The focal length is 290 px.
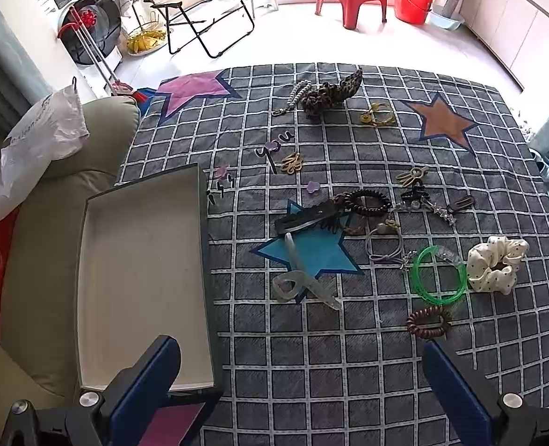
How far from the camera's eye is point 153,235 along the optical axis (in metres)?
0.388

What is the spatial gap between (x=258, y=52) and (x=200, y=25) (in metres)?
0.390

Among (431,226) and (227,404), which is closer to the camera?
(227,404)

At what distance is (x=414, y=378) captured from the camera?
0.889 feet

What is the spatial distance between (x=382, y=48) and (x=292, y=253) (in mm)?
1688

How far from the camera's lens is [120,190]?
0.402 meters

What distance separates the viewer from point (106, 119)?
0.617 meters

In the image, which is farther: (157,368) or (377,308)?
(377,308)

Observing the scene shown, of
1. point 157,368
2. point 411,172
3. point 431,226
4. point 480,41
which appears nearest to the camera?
point 157,368

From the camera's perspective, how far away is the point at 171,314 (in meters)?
0.336

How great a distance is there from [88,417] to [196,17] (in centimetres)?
189.1

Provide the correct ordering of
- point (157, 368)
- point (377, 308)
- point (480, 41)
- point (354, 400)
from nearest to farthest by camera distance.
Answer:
point (157, 368)
point (354, 400)
point (377, 308)
point (480, 41)

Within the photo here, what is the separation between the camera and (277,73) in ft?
1.723

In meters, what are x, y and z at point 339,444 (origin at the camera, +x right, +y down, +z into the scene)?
(0.069, 0.248, 0.249)

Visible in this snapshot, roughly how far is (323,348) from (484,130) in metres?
0.482

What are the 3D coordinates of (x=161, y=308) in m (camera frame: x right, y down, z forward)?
(-0.148, 0.106, 0.340)

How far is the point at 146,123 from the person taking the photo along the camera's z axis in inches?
19.80

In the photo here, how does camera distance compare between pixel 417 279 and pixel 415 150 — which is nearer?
pixel 417 279

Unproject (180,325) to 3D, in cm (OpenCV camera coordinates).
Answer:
(-11.8, 12.4, 32.8)

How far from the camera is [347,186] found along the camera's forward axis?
0.388m

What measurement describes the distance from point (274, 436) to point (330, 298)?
0.178m

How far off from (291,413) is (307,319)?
0.372ft

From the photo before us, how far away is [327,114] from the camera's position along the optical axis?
17.92 inches
